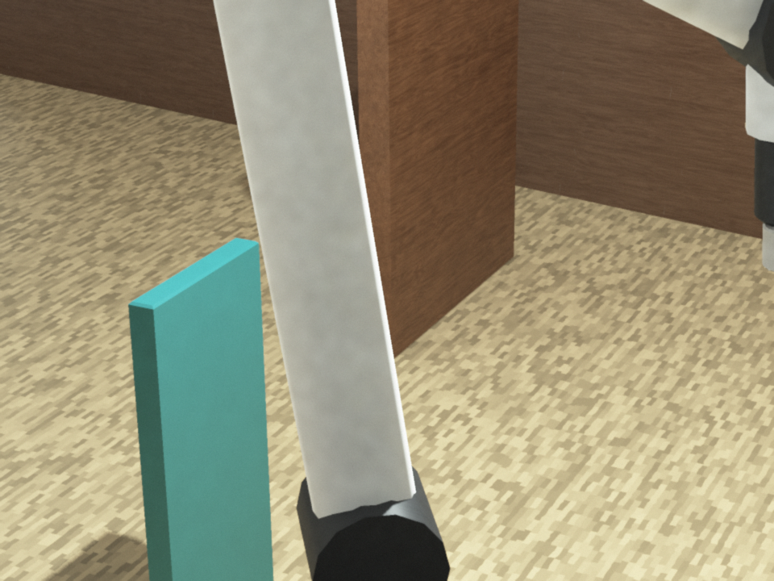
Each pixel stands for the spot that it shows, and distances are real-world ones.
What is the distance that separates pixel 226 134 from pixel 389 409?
4577 mm

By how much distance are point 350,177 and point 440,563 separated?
0.833ft

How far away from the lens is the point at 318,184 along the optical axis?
943 millimetres

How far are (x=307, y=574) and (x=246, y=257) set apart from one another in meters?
0.685

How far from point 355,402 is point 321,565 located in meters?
0.107

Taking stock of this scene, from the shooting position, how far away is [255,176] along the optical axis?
0.955 meters

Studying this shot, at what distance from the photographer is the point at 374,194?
3703 millimetres

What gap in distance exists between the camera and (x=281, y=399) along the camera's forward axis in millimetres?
3666

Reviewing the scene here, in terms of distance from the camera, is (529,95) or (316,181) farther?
(529,95)

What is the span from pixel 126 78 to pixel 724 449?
3.128 metres

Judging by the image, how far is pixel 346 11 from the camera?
5181mm

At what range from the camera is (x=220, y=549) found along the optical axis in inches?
106.27

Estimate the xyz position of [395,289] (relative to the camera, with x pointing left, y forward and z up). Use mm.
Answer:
(-19, 3791, 3)

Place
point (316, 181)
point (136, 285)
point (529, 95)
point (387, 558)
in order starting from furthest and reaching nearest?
point (529, 95) > point (136, 285) > point (387, 558) > point (316, 181)

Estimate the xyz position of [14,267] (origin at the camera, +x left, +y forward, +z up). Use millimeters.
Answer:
(993, 4422, 61)

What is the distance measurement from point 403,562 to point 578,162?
12.742 ft

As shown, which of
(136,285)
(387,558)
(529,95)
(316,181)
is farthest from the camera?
(529,95)

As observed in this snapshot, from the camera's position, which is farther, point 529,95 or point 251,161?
point 529,95

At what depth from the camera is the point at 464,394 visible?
367.4cm

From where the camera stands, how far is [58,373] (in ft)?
12.479

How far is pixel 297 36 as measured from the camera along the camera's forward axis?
2.986 ft

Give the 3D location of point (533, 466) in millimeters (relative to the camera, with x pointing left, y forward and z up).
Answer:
(-297, 3363, -358)
